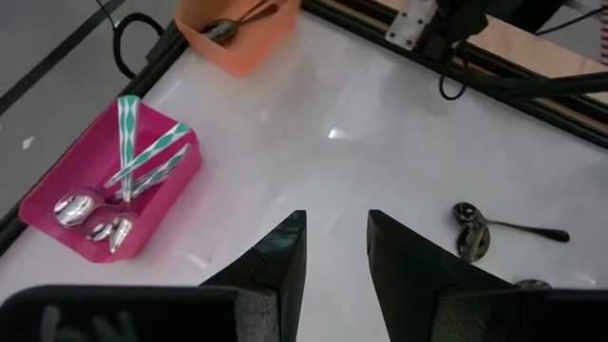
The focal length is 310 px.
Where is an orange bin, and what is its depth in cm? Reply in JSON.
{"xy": [237, 56], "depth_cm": 46.1}
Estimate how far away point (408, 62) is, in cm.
52.4
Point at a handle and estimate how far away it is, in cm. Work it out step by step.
Position in the image: (180, 129)
Opposite edges: (106, 187), (186, 125)
Apparent span = √((186 − 106)² + (187 − 125)²) = 101 px
True span ≈ 12.9 cm
Depth = focal length × true span ÷ apparent span = 310 × 12.9 ÷ 101 = 39.6 cm
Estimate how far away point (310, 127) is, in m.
0.472
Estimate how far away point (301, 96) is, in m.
0.491
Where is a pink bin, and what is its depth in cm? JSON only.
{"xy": [87, 165], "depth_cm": 39.7}
